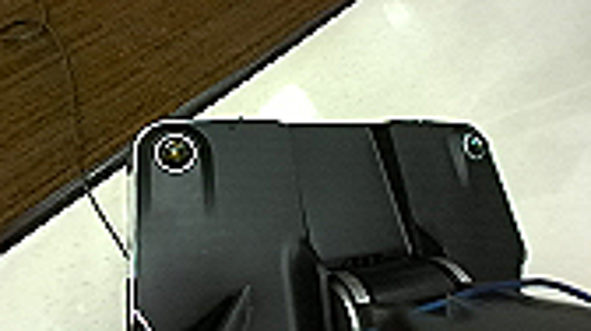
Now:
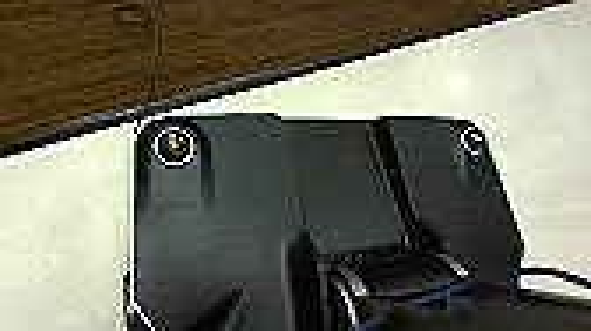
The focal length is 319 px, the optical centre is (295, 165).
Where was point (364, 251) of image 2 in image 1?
[365, 256]
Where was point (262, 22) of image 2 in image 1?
[187, 37]
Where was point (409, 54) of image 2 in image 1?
[348, 18]
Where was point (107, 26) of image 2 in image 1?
[22, 98]
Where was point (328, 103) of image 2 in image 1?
[283, 99]
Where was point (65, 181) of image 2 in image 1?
[42, 278]
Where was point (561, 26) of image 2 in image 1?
out of view
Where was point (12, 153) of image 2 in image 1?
out of view
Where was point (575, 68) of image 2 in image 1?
out of view
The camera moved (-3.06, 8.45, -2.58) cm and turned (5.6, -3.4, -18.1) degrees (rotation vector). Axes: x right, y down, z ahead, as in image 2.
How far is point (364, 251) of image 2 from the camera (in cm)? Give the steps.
In image 1: (365, 256)
Lens distortion: small
With the camera's turn undone = (365, 256) rotated by (-5.6, 3.4, 18.1) degrees = (349, 313)
Shift in y = 313 − 251 = 62 px
Pixels from centre = 313 − 165 = 148 px
Depth = (focal length × move down − pixels from centre × move ahead) / shift = (319 × 8.45 − 148 × (-2.58)) / 62 = (2695.55 − (-381.84)) / 62 = 3077.39 / 62 = 49.6 cm
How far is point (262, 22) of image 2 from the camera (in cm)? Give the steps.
In image 1: (187, 37)
Lens distortion: small
With the camera's turn undone = (187, 37) rotated by (-5.6, 3.4, 18.1) degrees = (249, 50)
Shift in y = 50 − 22 = 28 px
Pixels from centre = 50 − 165 = -115 px
Depth = (focal length × move down − pixels from centre × move ahead) / shift = (319 × 8.45 − (-115) × (-2.58)) / 28 = (2695.55 − 296.7) / 28 = 2398.85 / 28 = 85.7 cm
